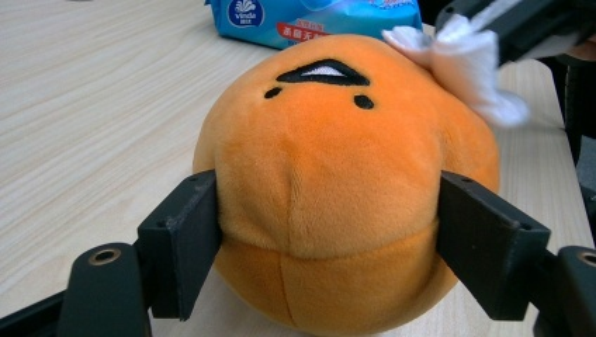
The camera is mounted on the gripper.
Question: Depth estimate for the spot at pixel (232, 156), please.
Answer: I'd estimate 8 cm.

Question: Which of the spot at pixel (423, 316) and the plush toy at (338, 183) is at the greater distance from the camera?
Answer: That's the spot at pixel (423, 316).

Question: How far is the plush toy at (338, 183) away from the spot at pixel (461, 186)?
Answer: It's about 3 cm.

